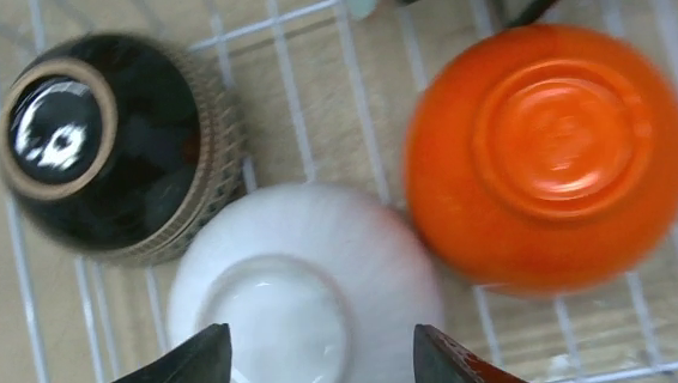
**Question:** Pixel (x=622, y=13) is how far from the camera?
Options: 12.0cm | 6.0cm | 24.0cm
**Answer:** 24.0cm

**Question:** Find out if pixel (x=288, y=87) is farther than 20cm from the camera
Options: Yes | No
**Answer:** Yes

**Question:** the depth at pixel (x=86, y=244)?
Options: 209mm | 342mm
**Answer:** 209mm

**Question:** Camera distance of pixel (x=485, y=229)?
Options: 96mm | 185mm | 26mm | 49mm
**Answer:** 185mm

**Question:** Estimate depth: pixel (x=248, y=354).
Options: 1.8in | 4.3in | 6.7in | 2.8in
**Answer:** 6.7in

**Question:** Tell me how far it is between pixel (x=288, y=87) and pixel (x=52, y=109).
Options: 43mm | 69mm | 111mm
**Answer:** 111mm

